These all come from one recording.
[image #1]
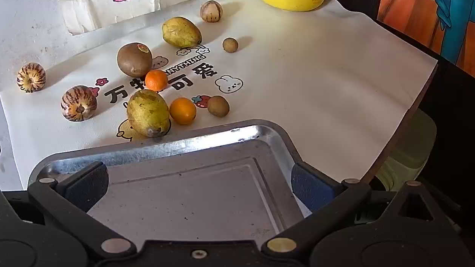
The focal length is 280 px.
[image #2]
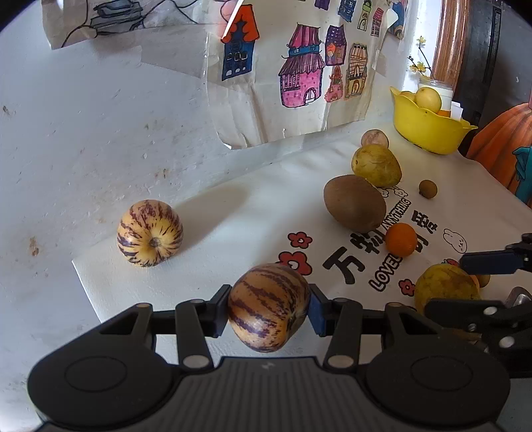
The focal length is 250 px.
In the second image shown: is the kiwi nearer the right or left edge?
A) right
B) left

A)

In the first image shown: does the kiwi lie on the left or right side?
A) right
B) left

B)

